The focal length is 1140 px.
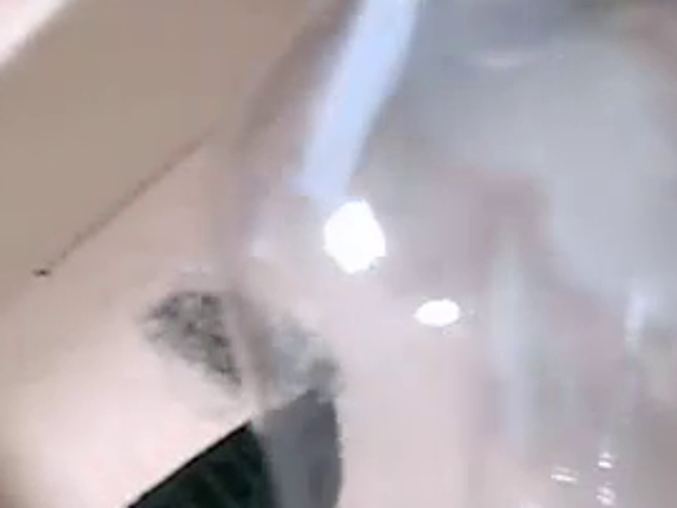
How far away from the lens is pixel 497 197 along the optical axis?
13.4 cm

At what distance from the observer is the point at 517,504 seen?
0.462 feet

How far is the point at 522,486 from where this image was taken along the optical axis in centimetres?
14.0

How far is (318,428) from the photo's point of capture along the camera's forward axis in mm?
142

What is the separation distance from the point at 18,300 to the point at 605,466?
97 mm

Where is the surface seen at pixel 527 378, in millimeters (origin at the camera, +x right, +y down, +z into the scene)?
(23, 15, 137)

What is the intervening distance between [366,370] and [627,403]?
0.107 ft

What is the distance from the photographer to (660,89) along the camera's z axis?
0.13 m

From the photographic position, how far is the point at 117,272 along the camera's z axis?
0.571 feet

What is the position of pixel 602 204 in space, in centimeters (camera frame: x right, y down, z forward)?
(3.1, -0.6, 13.1)

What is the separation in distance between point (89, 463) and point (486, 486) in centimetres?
7.3

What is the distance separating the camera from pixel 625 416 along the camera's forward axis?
13.5cm

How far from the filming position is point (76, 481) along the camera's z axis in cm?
18.8

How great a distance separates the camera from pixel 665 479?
5.30 inches

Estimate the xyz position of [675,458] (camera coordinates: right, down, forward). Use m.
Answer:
(0.040, 0.025, 0.134)
